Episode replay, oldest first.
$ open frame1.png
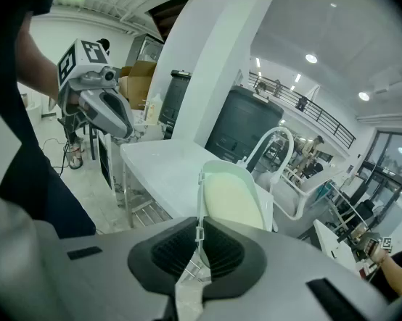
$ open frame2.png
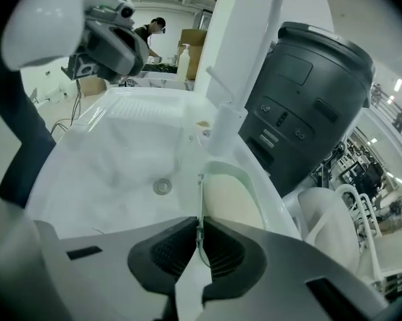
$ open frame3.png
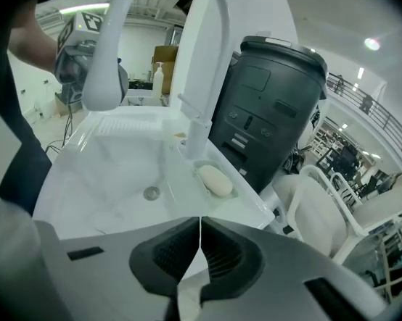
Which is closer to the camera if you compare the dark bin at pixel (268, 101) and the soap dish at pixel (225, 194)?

soap dish

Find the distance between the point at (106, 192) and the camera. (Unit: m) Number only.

0.31

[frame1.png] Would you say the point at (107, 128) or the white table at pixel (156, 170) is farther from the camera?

white table at pixel (156, 170)

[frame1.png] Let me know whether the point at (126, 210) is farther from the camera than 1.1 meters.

no

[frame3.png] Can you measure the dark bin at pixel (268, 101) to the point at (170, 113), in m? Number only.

0.52

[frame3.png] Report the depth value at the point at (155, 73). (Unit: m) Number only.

0.69

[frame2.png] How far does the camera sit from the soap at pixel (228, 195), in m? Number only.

0.12

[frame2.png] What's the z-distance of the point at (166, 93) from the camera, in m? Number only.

0.46

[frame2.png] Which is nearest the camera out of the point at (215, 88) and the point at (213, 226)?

point at (213, 226)

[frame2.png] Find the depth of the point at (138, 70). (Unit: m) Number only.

0.09

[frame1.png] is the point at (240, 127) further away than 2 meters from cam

no

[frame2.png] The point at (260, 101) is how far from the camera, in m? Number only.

0.53

